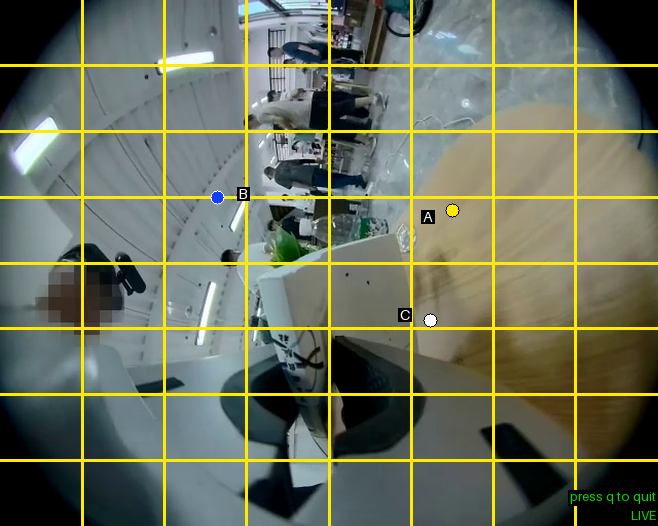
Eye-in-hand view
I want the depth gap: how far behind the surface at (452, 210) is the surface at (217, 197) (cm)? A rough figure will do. 277 centimetres
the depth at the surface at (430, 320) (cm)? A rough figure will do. 20 centimetres
